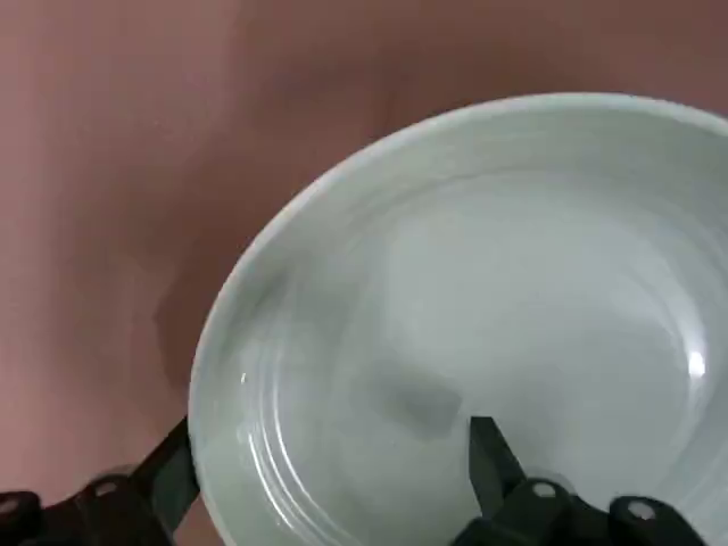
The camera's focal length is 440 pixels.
<question>Which has the lower depth value, pixel (576, 514) or pixel (31, 147)? Reply in plain English.</question>
<answer>Of pixel (576, 514) and pixel (31, 147), the one in front from the camera's view is pixel (576, 514).</answer>
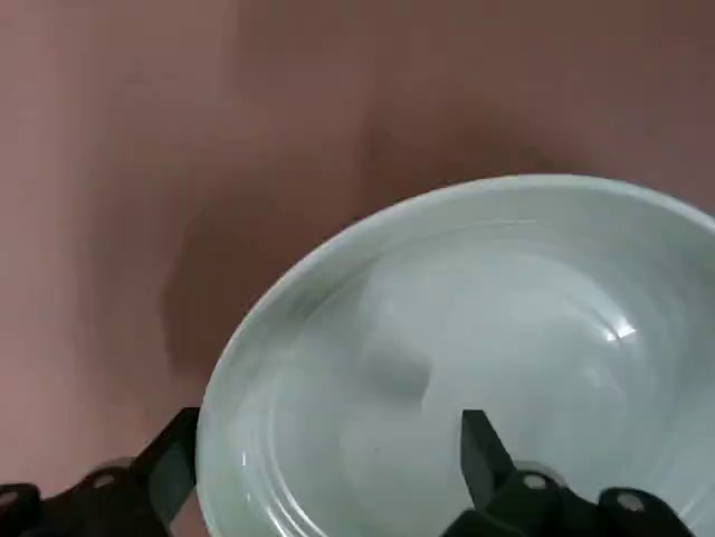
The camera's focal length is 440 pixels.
<question>Which has the lower depth value, pixel (142, 148) or pixel (213, 341)? Reply in plain English.</question>
<answer>Of pixel (142, 148) and pixel (213, 341), the one in front from the camera's view is pixel (142, 148).</answer>
